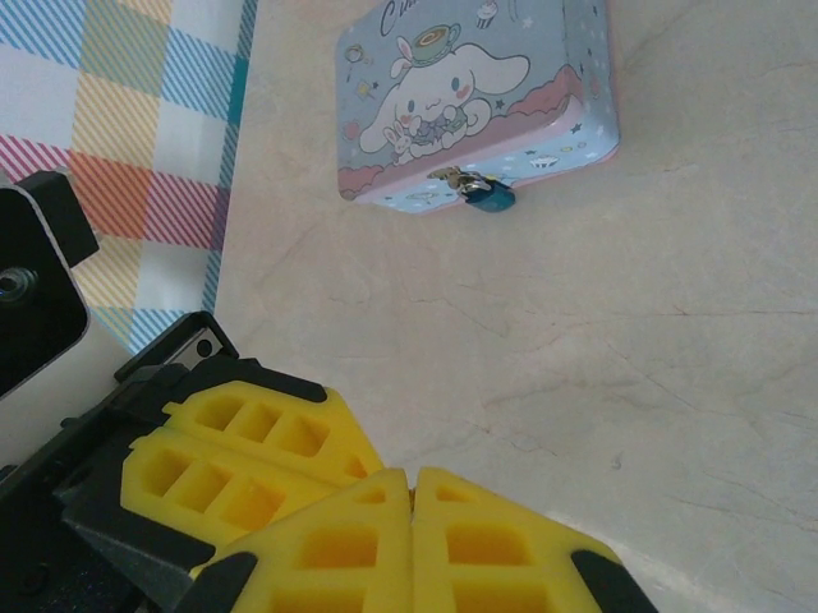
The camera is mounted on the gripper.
lateral gap from the gripper to the cartoon tin at column 473, row 90 = right by 0.04 meters
forward end effector travel left to the cartoon tin at column 473, row 90 = 0.24 meters
Gripper-view vertical move to the cartoon tin at column 473, row 90 = up
